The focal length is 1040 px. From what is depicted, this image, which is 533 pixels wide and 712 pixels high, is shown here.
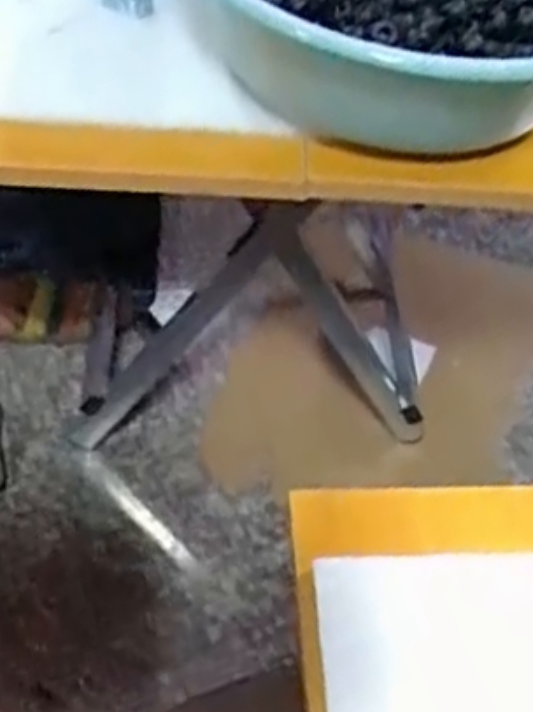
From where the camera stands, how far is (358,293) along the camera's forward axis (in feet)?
4.26

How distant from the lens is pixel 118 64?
78.7 cm

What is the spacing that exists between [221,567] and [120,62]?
1.639 ft

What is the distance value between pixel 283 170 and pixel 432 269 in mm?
707

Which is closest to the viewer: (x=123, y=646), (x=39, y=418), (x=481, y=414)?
(x=123, y=646)

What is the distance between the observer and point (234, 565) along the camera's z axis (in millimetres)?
1030

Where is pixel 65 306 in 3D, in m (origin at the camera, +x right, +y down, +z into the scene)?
(-0.224, -0.056, 1.161)

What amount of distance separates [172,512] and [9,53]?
0.49 metres

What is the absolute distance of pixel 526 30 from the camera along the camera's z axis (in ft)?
2.15

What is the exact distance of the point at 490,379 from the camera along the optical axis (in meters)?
1.30

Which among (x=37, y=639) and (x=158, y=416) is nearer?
(x=37, y=639)

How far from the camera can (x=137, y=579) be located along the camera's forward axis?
1021mm

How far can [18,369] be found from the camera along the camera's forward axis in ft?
3.90

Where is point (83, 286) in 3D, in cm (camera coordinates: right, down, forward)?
(-20.2, -7.7, 114.8)

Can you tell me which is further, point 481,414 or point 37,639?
point 481,414

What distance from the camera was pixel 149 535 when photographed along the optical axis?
104.2cm

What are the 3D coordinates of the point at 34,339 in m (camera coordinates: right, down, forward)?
(-0.265, -0.019, 1.188)

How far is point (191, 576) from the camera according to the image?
102.4 cm

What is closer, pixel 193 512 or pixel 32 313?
pixel 193 512

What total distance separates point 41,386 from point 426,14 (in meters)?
0.67

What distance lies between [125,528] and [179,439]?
122 mm

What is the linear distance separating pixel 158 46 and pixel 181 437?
1.572ft

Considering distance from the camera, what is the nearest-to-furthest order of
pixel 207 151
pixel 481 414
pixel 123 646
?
pixel 207 151, pixel 123 646, pixel 481 414
